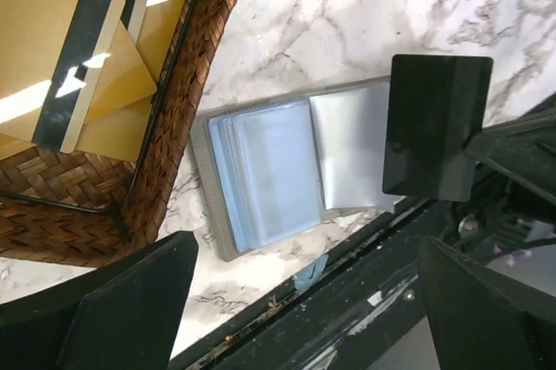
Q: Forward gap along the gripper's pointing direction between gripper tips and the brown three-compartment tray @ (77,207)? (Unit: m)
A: 0.051 meters.
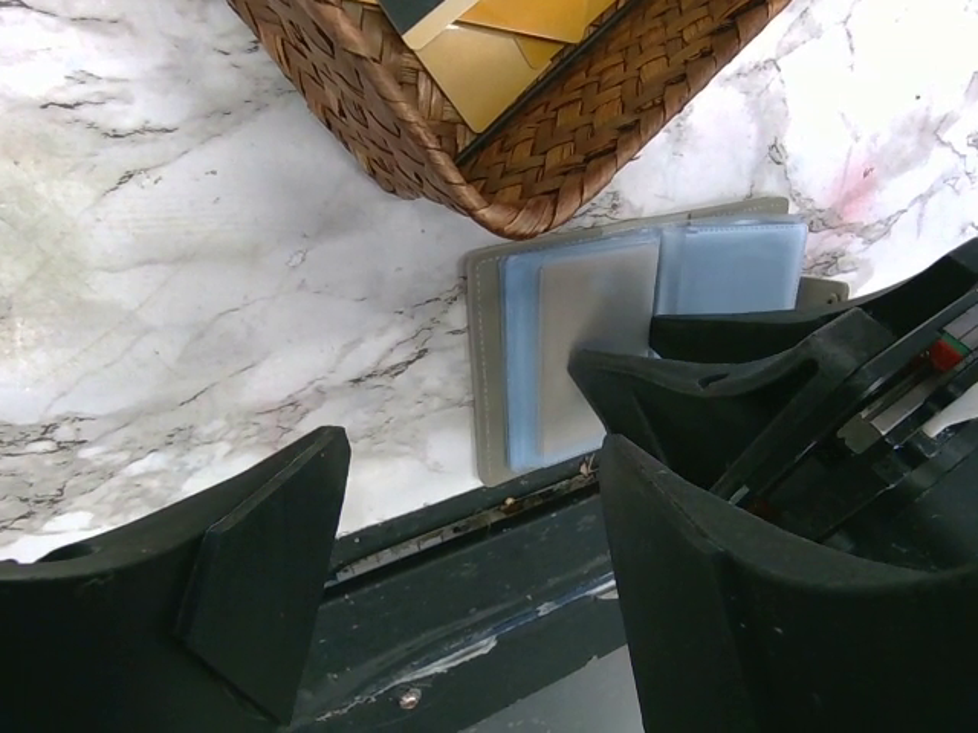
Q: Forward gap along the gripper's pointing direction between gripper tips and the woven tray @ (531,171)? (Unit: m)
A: 0.057 meters.
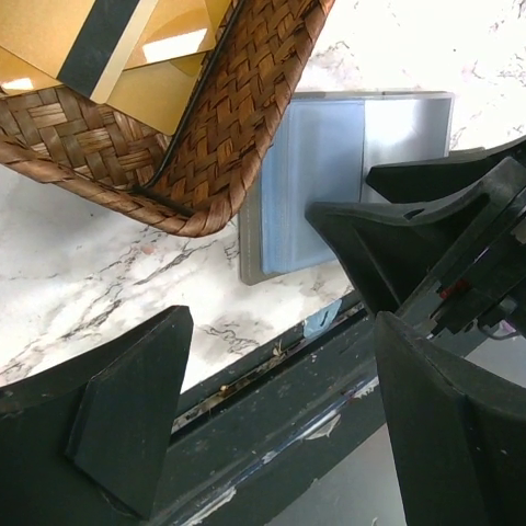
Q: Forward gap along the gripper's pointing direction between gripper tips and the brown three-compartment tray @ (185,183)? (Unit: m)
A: 0.052 meters.
